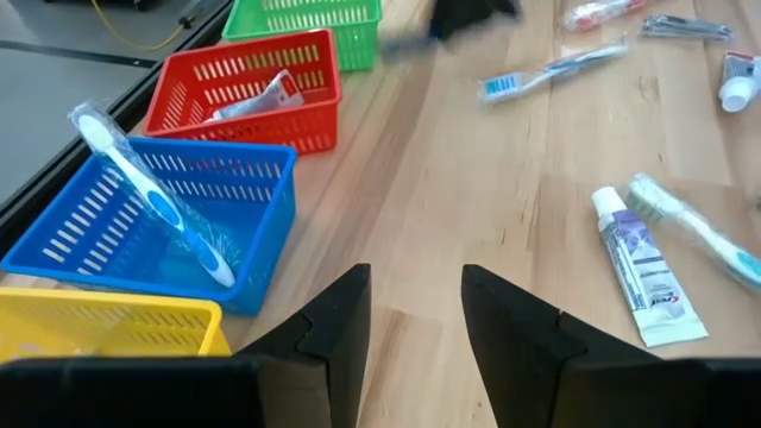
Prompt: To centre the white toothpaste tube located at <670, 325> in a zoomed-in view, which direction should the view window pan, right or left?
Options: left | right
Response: right

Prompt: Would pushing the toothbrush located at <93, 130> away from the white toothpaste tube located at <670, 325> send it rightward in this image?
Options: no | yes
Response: no

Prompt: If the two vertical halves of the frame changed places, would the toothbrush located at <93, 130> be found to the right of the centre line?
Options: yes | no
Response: yes

